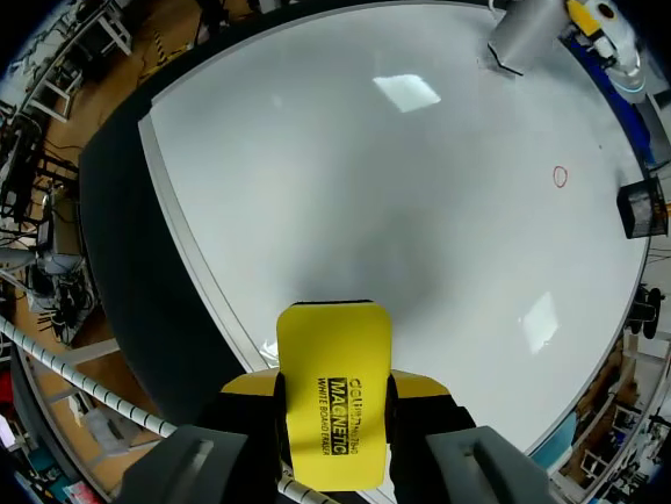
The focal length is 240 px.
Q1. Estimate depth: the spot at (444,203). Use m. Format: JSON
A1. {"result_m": 0.169}

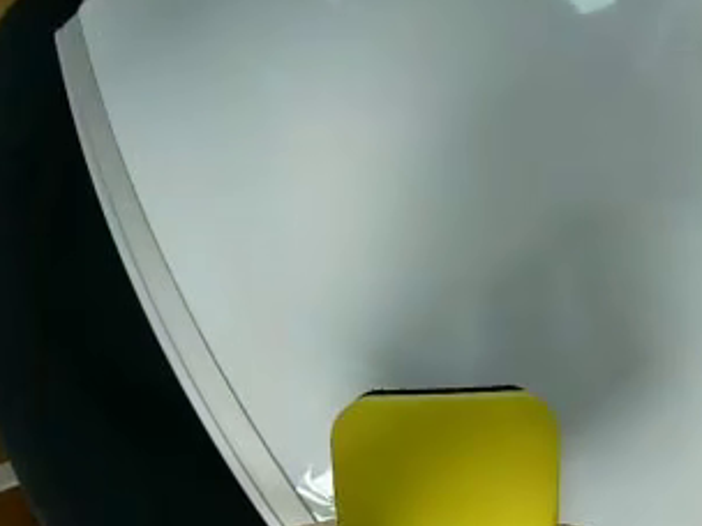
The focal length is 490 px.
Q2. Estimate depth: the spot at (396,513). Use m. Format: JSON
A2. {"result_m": 0.088}

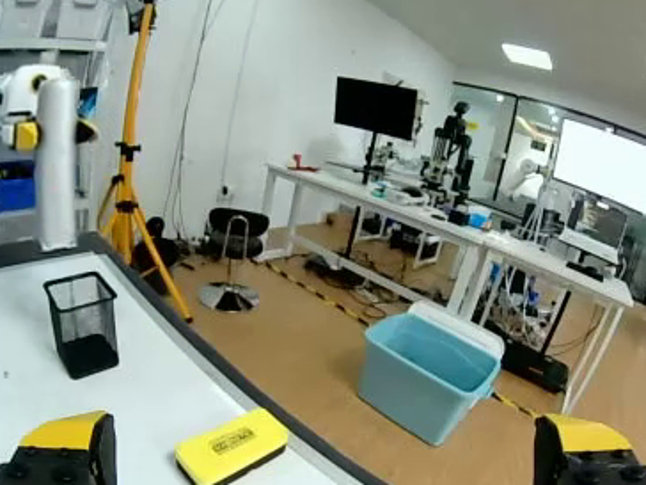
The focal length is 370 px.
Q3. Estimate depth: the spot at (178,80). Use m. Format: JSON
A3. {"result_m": 2.411}

